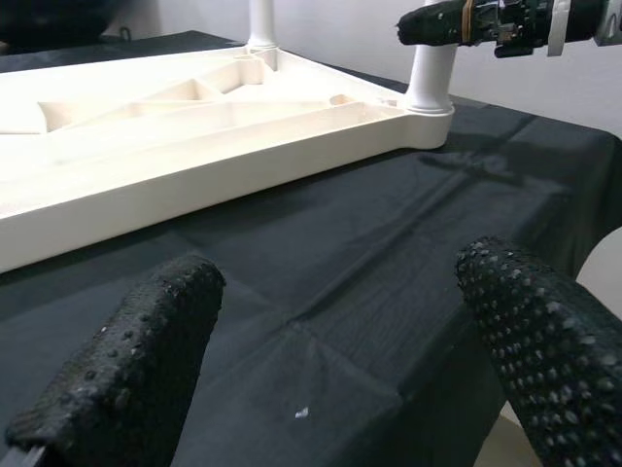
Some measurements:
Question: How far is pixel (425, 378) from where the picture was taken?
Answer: 228 millimeters.

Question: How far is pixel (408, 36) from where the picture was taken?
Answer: 389 millimeters.

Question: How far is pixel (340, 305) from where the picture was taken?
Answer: 263 millimeters.

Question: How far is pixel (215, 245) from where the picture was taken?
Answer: 302 millimeters.

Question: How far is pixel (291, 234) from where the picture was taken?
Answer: 317 millimeters.

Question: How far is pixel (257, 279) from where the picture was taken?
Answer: 274 millimeters.

